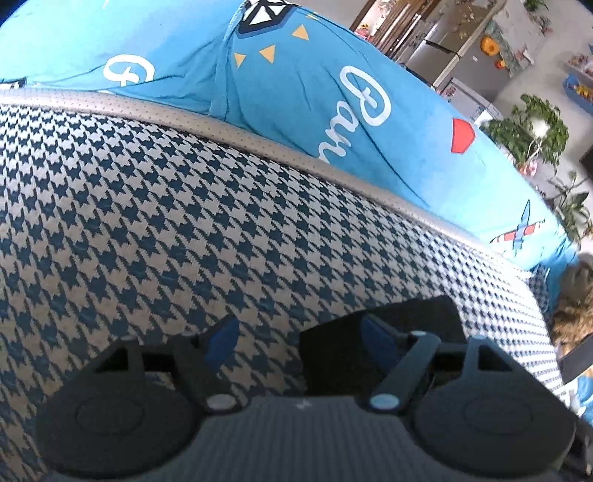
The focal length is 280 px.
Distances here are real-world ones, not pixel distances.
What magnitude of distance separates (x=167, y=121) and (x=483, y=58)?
2.380m

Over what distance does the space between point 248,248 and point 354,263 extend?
10.7 cm

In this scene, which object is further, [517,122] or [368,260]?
[517,122]

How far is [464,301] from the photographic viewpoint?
0.336 m

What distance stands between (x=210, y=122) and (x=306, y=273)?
20.2 centimetres

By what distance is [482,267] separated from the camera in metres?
0.422

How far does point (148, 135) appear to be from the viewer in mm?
238

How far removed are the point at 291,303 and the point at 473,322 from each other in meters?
0.275

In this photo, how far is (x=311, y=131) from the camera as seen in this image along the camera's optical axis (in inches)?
12.49

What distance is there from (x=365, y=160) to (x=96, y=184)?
321mm

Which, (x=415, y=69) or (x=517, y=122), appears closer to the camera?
(x=517, y=122)

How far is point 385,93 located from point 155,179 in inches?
11.25

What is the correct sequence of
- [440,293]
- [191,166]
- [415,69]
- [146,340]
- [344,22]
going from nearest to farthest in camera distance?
[146,340] → [191,166] → [440,293] → [415,69] → [344,22]

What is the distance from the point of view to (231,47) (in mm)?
234

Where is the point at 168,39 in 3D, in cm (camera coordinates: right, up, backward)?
(-15.3, 24.6, -21.3)

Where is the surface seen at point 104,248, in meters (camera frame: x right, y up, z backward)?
(-0.144, 0.005, -0.163)

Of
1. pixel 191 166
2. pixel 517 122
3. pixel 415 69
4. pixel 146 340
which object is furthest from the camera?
pixel 415 69

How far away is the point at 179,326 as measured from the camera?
16.5 cm

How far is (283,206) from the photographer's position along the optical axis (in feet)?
0.875

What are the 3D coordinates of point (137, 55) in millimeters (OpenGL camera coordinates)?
(-193, 235, -214)

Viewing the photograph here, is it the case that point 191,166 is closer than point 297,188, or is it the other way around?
point 191,166

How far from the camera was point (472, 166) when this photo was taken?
0.376 metres

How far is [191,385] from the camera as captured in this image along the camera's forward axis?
0.208 feet
